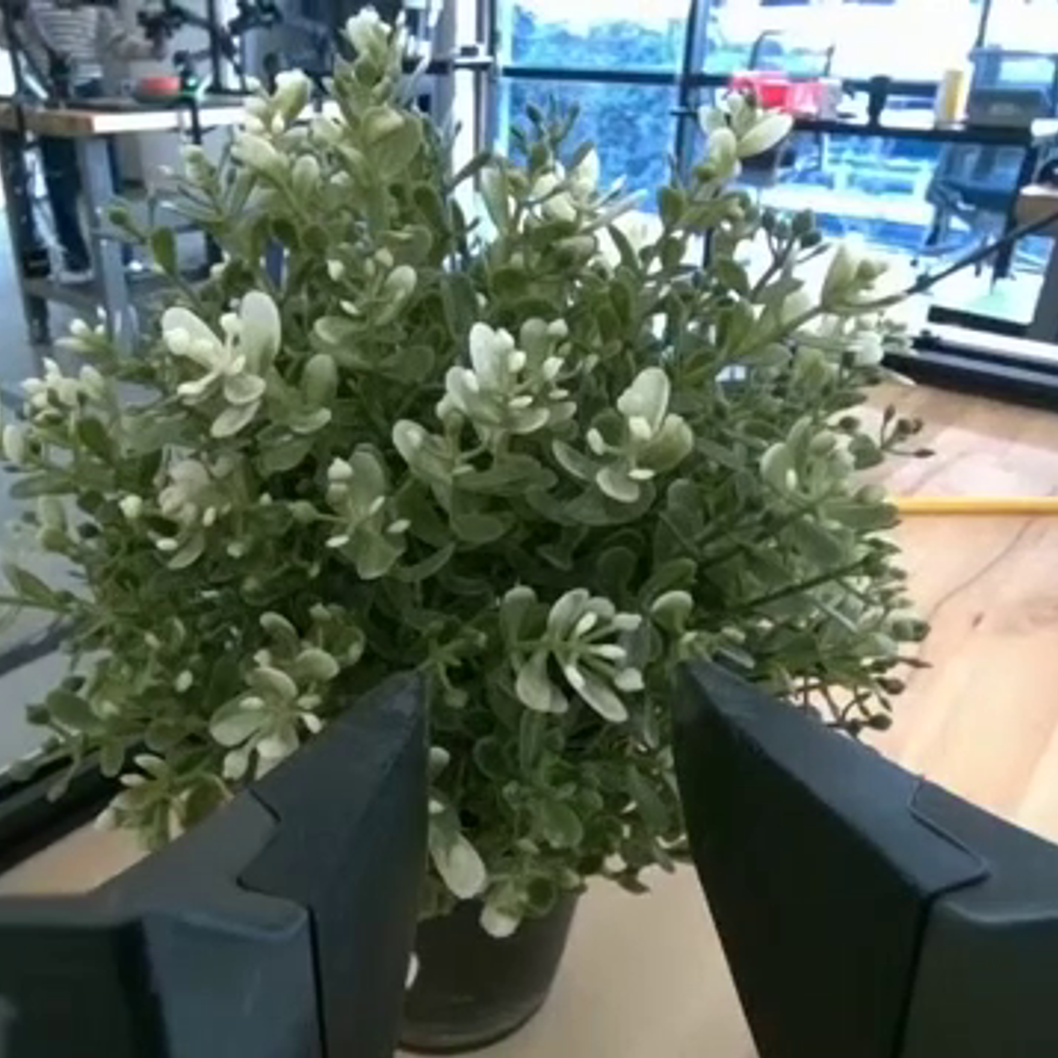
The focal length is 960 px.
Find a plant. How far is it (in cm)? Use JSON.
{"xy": [486, 447], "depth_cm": 13.9}
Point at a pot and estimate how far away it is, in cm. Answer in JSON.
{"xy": [486, 976], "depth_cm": 23.2}
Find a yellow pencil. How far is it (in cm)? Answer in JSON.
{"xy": [932, 503], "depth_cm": 52.7}
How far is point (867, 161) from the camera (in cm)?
380.3
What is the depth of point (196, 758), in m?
0.15
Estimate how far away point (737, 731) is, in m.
0.09
